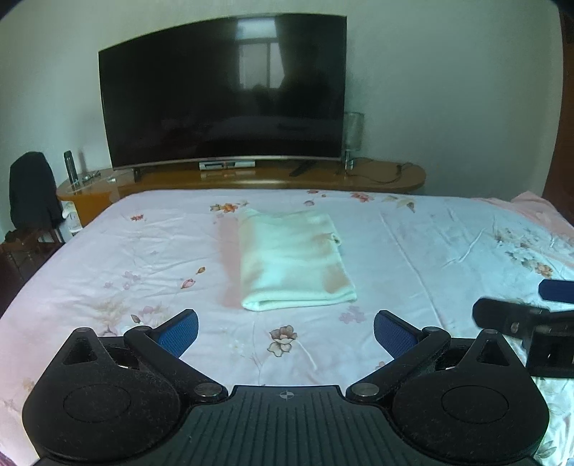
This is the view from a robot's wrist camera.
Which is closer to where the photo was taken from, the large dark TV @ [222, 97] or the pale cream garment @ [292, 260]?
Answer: the pale cream garment
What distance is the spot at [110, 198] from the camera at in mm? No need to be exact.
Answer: 1175 mm
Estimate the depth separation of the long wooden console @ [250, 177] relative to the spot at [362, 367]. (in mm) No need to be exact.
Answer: 882 mm
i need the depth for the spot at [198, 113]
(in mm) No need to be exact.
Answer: 1096 mm
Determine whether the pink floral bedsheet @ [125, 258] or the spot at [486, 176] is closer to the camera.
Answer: the pink floral bedsheet @ [125, 258]
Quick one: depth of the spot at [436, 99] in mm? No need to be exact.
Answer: 1200 mm
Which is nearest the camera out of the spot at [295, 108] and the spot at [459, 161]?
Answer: the spot at [295, 108]
